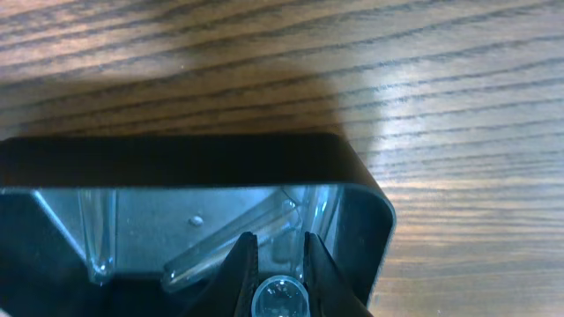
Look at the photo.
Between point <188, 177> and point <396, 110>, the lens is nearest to point <188, 177>.
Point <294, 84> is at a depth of 11.8 centimeters.
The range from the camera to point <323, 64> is 11.4 centimeters.
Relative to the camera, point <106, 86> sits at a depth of 11.8 centimeters.
